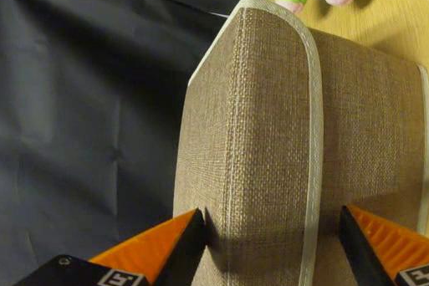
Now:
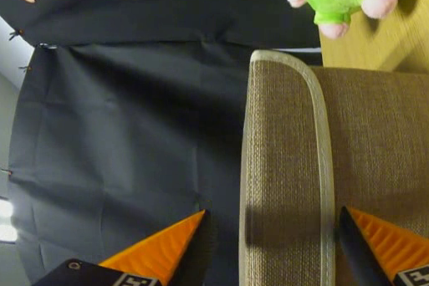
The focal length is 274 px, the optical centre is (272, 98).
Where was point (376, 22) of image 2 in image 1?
[328, 9]
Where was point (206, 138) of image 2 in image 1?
[131, 91]
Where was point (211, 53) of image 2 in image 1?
[150, 6]
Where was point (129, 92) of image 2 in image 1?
[60, 38]
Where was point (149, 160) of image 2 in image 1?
[69, 111]
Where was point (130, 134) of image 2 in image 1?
[53, 82]
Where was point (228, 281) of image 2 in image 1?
hidden
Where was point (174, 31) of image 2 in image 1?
out of view
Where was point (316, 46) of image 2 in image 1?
hidden
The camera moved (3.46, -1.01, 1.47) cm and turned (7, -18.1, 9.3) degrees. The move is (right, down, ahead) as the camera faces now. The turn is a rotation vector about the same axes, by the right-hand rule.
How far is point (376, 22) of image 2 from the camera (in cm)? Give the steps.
In image 1: (328, 9)
Lens distortion: too large to triangulate
Depth ≈ 37.7 cm
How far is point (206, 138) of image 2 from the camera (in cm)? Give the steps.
In image 1: (131, 91)
Lens distortion: too large to triangulate
Depth ≈ 85.4 cm
